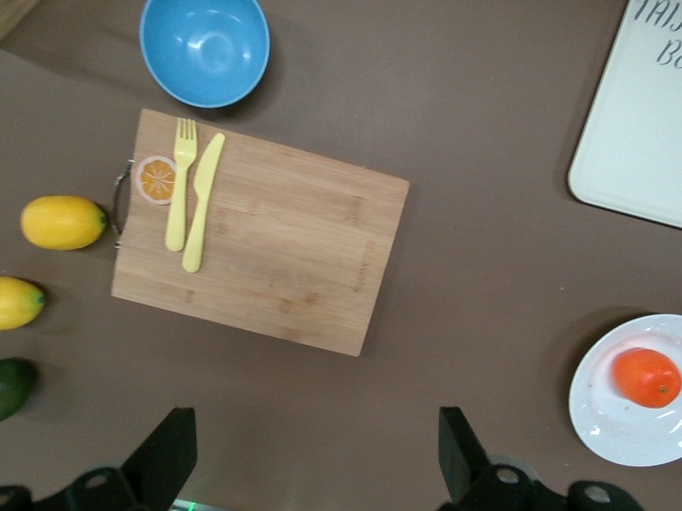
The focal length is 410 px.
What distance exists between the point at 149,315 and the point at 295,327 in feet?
0.636

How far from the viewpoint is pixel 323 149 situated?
0.507m

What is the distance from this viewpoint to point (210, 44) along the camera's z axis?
0.469m

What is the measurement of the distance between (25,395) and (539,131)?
73.2 cm

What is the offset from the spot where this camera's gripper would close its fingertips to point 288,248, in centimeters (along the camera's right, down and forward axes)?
(-6.0, -7.6, 35.4)

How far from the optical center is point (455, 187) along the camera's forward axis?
1.706 feet

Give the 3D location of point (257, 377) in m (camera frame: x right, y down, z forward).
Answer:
(-0.119, 0.160, 0.562)

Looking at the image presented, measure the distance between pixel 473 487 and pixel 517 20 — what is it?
1.769ft

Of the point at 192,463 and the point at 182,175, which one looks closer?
the point at 192,463

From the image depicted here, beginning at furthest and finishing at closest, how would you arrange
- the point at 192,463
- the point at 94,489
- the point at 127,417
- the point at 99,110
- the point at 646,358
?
1. the point at 127,417
2. the point at 646,358
3. the point at 99,110
4. the point at 192,463
5. the point at 94,489

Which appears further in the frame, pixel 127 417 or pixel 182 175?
pixel 127 417

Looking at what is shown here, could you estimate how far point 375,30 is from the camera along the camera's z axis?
48.2cm

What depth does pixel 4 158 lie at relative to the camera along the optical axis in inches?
19.70

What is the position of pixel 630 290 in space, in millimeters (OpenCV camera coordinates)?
(385, 41, 552)

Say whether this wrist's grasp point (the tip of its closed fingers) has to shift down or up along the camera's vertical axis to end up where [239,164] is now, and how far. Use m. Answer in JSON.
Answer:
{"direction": "up", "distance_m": 0.177}

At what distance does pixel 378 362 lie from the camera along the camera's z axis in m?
0.562

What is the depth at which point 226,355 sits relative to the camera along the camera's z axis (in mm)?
555

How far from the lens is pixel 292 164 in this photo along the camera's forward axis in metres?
0.498

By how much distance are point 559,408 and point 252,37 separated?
62.9 centimetres

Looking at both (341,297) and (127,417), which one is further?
(127,417)

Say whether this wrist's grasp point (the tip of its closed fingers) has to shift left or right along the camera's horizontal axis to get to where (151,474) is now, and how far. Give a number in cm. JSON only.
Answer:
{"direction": "left", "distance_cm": 4.5}

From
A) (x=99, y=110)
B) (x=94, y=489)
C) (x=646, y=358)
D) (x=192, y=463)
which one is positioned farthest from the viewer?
(x=646, y=358)

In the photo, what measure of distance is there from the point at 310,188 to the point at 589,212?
14.17 inches

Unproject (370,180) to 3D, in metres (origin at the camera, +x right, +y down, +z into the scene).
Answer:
(0.031, -0.097, 0.503)

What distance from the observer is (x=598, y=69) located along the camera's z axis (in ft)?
1.628

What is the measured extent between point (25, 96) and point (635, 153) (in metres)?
0.749

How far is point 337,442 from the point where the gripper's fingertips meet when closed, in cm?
46.3
